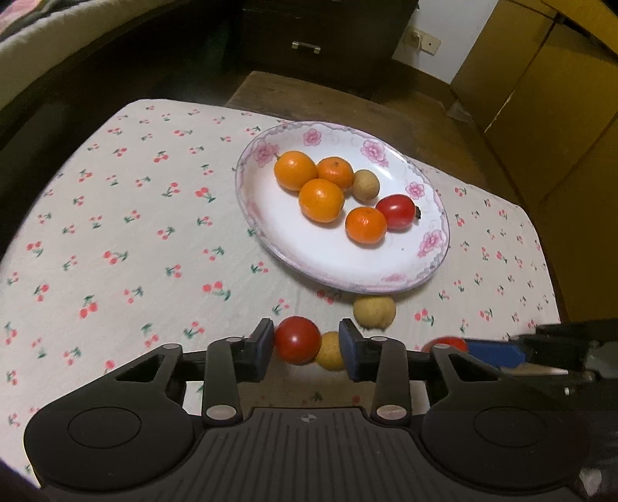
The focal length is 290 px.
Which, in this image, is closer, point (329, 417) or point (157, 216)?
point (329, 417)

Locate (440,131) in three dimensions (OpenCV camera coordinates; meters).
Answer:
(0.541, -0.527, 1.007)

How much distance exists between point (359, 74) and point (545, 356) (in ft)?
3.233

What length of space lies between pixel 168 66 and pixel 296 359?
0.624m

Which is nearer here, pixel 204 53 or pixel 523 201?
pixel 204 53

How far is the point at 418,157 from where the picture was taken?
1.192 feet

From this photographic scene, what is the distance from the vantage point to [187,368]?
0.089 m

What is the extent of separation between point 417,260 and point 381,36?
86.2cm

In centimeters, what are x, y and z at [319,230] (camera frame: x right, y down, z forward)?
(0.9, -2.4, 23.0)

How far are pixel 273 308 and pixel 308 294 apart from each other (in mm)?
28

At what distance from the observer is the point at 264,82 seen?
0.376 m

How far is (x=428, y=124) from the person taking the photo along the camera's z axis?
3.320 ft

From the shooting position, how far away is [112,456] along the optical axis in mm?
38

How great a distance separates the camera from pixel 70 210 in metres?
0.179

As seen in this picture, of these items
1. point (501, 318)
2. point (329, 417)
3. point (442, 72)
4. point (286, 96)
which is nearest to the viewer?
point (329, 417)

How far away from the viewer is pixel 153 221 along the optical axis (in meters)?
0.200

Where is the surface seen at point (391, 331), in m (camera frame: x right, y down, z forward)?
(0.063, 0.053, 0.207)

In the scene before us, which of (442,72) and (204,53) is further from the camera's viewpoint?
(442,72)

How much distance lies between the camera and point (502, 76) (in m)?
0.755

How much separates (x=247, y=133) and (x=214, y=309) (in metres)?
0.191

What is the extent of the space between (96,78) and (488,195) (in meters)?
0.546

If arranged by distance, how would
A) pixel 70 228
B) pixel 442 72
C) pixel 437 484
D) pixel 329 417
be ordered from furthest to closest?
pixel 442 72
pixel 70 228
pixel 329 417
pixel 437 484

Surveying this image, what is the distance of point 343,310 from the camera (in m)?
0.207
